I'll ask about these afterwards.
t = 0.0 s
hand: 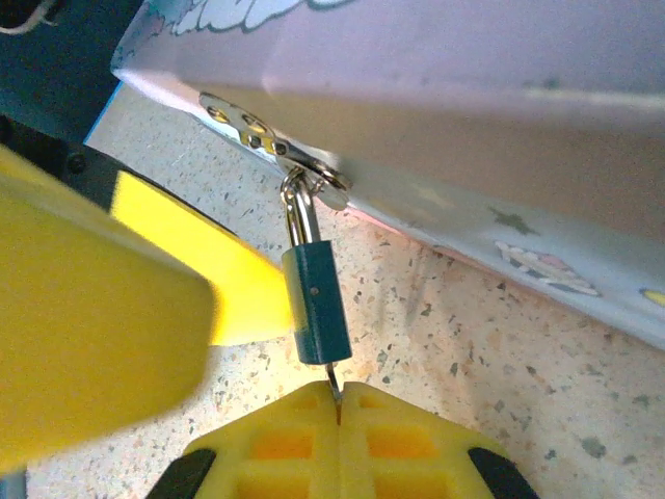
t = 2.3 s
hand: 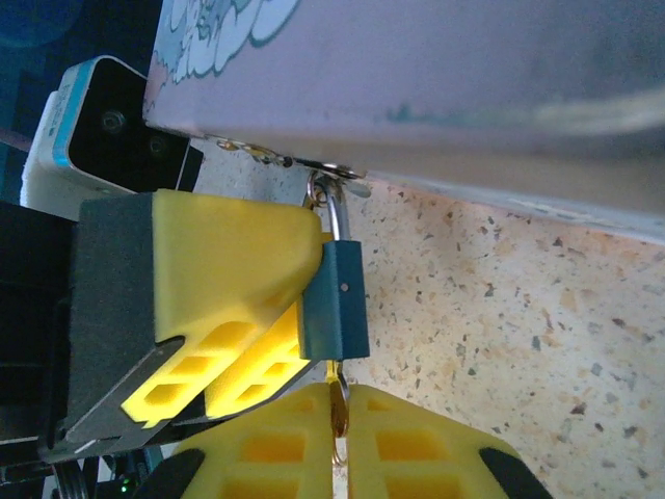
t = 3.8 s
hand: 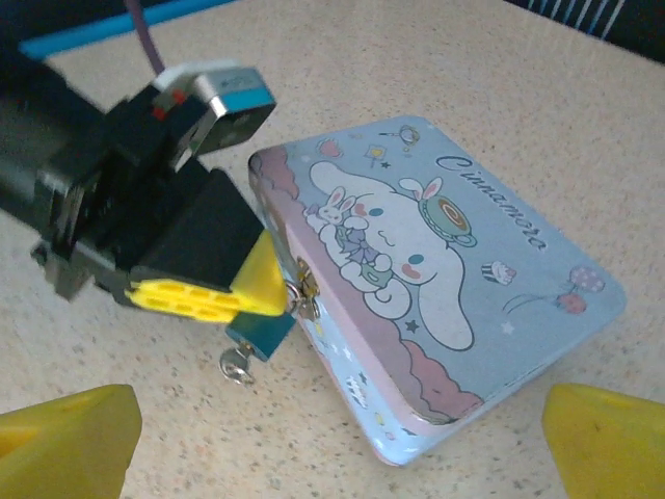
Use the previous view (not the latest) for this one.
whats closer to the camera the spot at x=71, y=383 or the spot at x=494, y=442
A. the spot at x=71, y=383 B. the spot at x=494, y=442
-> B. the spot at x=494, y=442
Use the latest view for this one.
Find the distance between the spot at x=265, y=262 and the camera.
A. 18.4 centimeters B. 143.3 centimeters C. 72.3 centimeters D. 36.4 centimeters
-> A. 18.4 centimeters
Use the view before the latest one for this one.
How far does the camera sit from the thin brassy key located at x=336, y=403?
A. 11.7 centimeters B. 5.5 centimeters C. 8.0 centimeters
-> C. 8.0 centimeters
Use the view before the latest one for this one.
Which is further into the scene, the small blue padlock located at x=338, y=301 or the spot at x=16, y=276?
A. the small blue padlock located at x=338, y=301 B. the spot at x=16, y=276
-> B. the spot at x=16, y=276
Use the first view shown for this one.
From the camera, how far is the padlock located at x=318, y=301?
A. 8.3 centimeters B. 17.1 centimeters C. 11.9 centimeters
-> A. 8.3 centimeters
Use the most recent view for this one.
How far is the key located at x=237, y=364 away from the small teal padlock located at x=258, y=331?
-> 1.7 centimeters
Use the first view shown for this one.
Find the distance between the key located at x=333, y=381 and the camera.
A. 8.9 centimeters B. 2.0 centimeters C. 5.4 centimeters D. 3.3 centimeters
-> A. 8.9 centimeters
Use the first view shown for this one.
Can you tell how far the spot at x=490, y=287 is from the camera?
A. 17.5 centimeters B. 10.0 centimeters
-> B. 10.0 centimeters
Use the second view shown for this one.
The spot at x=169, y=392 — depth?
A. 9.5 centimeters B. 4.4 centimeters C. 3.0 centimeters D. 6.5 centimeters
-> A. 9.5 centimeters
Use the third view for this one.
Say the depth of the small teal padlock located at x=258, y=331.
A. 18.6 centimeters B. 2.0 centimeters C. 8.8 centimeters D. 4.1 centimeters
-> A. 18.6 centimeters
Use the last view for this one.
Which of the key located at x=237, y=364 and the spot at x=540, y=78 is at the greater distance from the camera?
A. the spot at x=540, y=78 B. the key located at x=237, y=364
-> A. the spot at x=540, y=78
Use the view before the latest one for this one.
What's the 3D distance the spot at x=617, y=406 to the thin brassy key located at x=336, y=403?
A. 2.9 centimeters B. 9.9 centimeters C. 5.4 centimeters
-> C. 5.4 centimeters
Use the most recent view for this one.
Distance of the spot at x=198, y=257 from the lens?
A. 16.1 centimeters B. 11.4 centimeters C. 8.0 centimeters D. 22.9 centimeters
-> A. 16.1 centimeters
